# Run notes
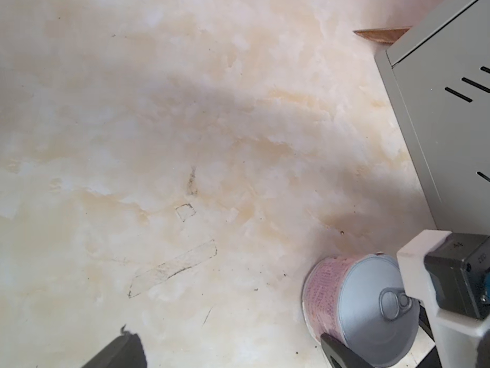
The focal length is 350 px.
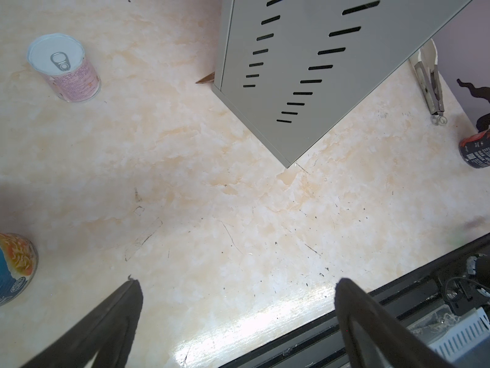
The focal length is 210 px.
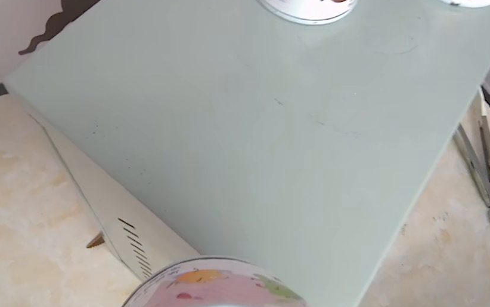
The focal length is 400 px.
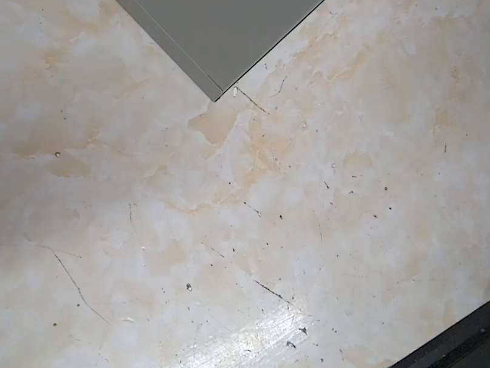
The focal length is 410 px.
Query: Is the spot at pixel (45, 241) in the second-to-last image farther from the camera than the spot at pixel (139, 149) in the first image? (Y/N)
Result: Y
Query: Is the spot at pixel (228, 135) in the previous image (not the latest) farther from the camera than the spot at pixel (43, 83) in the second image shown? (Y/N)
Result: N
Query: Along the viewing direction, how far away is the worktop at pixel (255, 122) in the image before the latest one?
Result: 217 mm
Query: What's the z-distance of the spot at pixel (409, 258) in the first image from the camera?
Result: 181 mm
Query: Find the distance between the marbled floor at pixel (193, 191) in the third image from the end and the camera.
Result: 344 mm
